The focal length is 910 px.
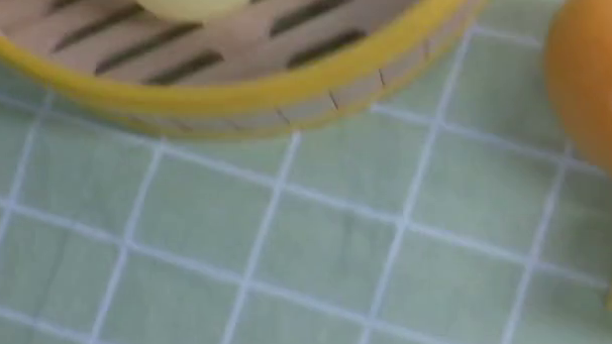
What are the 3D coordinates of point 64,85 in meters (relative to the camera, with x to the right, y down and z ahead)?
(-0.074, -0.027, 0.284)

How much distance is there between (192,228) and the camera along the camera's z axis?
0.341 metres

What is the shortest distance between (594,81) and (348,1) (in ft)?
0.281

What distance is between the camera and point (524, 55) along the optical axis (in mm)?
330

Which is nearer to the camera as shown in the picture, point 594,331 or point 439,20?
point 439,20

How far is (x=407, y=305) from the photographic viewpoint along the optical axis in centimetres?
32.7

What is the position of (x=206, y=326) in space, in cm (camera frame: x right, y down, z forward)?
(-3.7, 5.7, 33.7)

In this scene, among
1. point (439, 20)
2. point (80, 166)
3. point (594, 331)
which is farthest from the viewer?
point (80, 166)

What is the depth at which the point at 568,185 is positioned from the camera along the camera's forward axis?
323 mm

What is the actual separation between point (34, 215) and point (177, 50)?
0.289ft

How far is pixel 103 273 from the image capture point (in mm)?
344

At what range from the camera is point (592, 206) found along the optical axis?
0.321 metres

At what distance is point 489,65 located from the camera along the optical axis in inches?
13.05

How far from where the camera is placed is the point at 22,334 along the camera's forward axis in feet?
1.138

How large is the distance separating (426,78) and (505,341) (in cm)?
9.9

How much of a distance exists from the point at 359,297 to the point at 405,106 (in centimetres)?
7.2

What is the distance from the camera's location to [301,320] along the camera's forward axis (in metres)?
0.332

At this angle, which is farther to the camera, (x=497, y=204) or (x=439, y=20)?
(x=497, y=204)

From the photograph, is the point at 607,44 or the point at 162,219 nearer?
the point at 607,44

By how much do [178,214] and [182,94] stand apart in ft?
0.248

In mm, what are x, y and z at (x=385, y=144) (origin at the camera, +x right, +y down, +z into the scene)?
(29, -10, 334)

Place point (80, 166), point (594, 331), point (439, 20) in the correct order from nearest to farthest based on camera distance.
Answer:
1. point (439, 20)
2. point (594, 331)
3. point (80, 166)

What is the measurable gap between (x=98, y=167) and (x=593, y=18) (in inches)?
7.30
